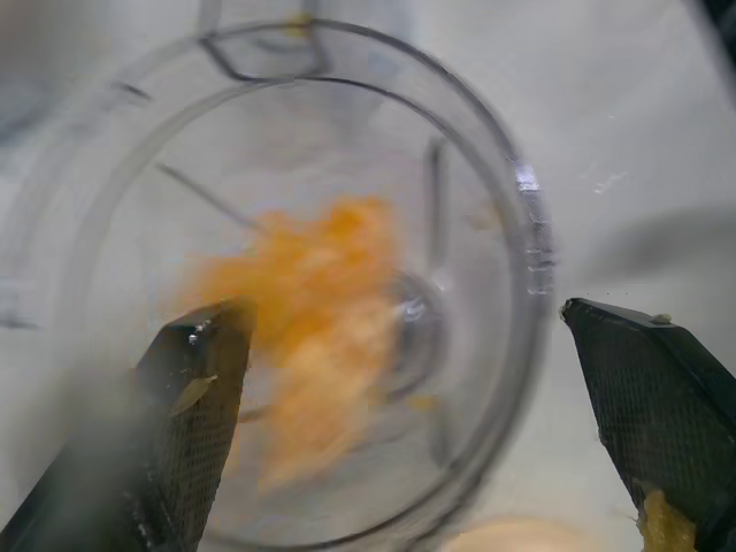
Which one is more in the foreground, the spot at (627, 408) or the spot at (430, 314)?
The closer one is the spot at (627, 408).
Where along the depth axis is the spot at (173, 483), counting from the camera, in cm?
About 6.3 cm.
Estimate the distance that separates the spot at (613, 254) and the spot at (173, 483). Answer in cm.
That's roughly 24.3 cm.
